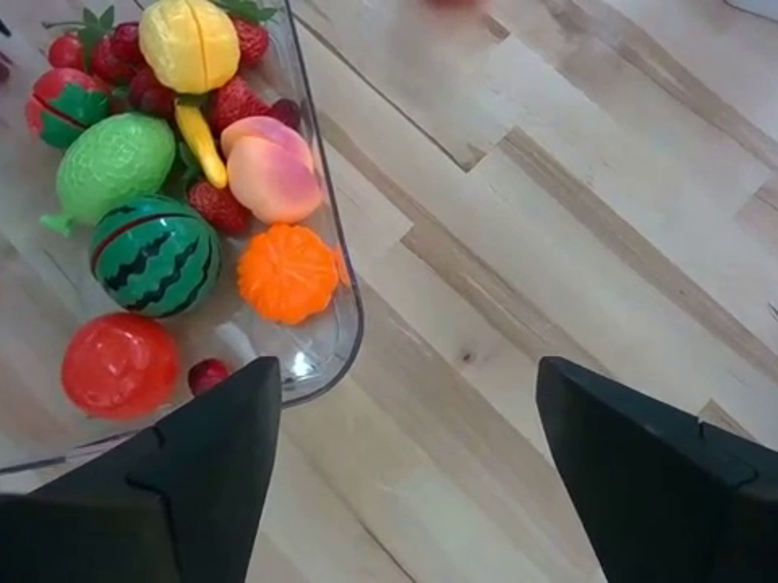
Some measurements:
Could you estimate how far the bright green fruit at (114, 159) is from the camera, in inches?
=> 10.5
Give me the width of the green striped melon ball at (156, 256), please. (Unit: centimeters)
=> 5.7
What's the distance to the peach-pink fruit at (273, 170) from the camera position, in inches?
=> 10.6
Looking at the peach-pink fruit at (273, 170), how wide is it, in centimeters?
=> 4.3
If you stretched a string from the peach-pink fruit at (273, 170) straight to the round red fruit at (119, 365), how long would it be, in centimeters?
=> 12.1
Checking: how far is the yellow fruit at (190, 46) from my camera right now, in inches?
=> 10.1
